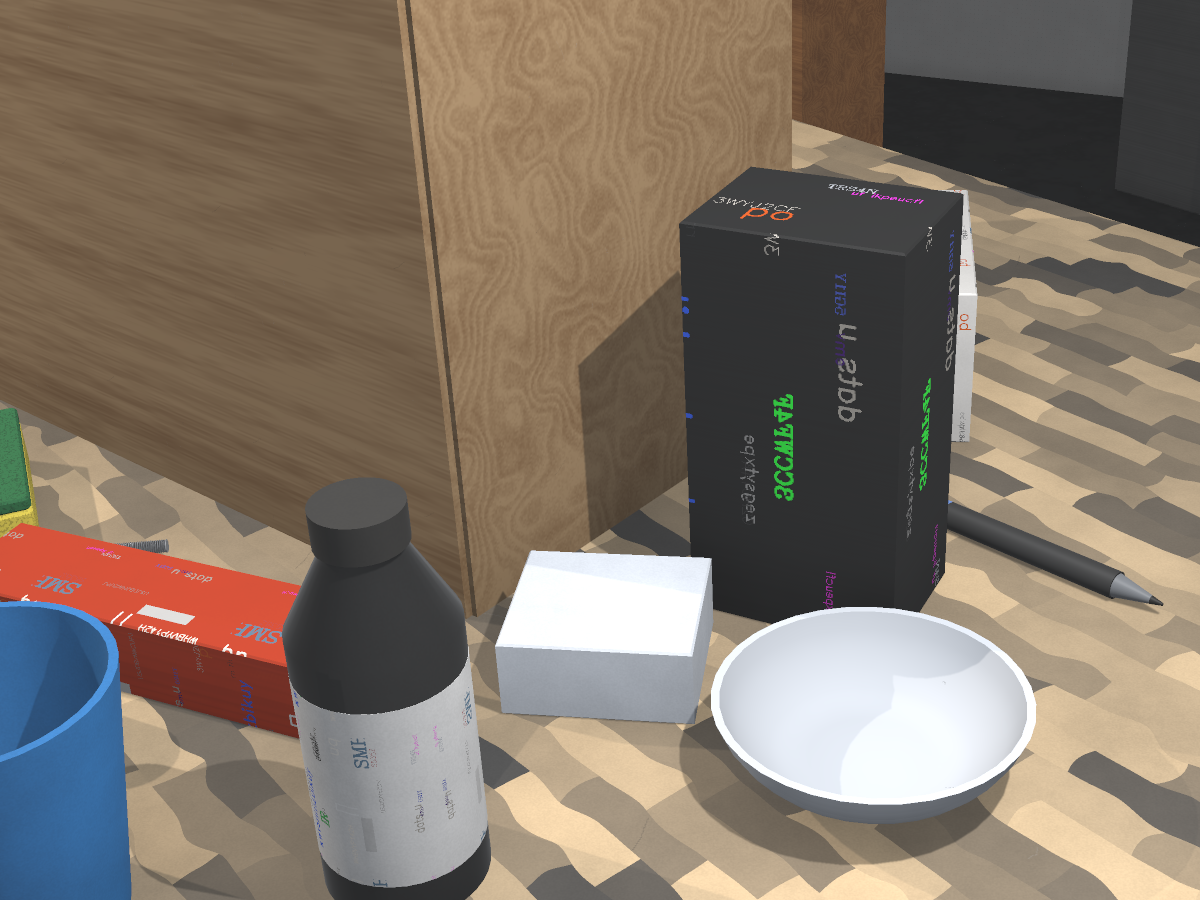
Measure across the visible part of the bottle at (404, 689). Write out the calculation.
Actual size ~ 5.4 cm
Endpoints: (293, 703), (471, 681)
Apparent size = sqrt((471 - 293)**2 + (703 - 681)**2) = 179 px
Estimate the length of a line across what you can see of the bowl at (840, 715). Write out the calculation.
Actual size ~ 10.8 cm
Endpoints: (713, 715), (1035, 715)
Apparent size = 1035 - 713 = 322 px
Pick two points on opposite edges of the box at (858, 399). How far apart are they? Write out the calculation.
Actual size ~ 10.4 cm
Endpoints: (685, 391), (952, 404)
Apparent size = sqrt((952 - 685)**2 + (404 - 391)**2) = 267 px
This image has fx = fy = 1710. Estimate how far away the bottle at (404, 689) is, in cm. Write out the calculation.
Distance = focal length * actual size / apparent size = 1710 * 5.4 / 179 = 51.6 cm
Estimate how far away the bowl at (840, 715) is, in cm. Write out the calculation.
Distance = focal length * actual size / apparent size = 1710 * 10.8 / 322 = 57.4 cm
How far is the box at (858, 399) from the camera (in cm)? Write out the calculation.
Distance = focal length * actual size / apparent size = 1710 * 10.4 / 267 = 66.6 cm
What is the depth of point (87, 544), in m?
0.70
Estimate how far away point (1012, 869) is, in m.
0.55
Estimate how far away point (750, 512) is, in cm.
65.9
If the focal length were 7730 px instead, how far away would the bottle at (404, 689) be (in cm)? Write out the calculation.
Distance = focal length * actual size / apparent size = 7730 * 5.4 / 179 = 233.2 cm
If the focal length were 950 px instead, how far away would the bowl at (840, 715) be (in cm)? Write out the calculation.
Distance = focal length * actual size / apparent size = 950 * 10.8 / 322 = 31.9 cm
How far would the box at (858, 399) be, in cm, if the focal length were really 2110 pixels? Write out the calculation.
Distance = focal length * actual size / apparent size = 2110 * 10.4 / 267 = 82.2 cm
